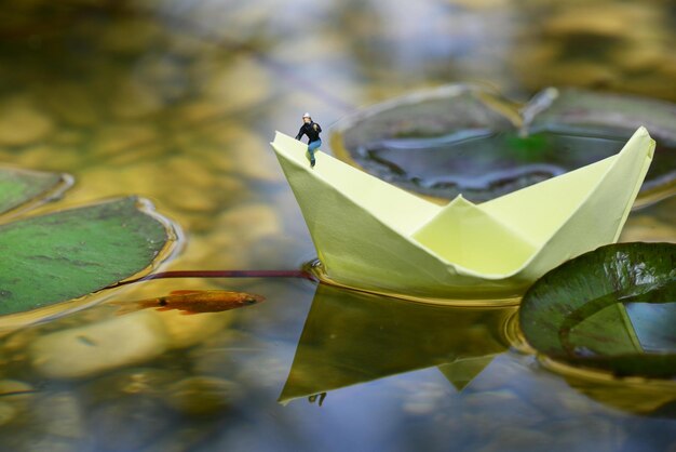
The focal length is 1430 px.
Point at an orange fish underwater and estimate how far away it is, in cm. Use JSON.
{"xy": [193, 302], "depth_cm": 40.2}
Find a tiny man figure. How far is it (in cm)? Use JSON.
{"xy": [311, 135], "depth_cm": 37.2}
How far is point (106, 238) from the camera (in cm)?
43.3
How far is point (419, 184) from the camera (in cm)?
48.2
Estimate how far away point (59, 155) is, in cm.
52.2
